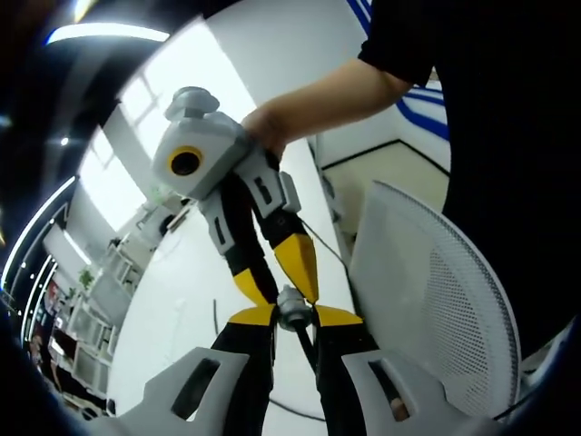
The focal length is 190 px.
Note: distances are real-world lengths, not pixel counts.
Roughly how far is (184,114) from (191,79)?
2.431m

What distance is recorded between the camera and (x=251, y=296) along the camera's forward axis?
137 millimetres

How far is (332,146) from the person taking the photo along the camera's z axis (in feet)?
7.349

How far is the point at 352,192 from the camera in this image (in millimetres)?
1891

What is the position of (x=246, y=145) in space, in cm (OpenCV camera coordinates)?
(-3.9, -6.0, 14.6)

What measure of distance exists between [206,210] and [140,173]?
9.830ft

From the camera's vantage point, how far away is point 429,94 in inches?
42.02

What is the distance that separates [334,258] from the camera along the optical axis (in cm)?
46.8

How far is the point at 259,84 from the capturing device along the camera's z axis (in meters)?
1.758

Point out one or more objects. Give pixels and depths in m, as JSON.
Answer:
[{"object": "gland", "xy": [290, 309], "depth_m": 0.110}]

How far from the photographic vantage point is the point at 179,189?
0.461 feet

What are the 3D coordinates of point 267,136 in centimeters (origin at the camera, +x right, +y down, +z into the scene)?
(-3.0, -9.1, 19.8)

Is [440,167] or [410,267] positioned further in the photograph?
[440,167]

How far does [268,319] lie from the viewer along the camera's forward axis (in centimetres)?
9.1

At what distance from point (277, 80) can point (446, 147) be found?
1.882 meters

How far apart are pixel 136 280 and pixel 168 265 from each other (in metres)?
2.537

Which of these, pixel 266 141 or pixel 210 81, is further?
pixel 210 81

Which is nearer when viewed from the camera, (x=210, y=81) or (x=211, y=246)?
(x=211, y=246)
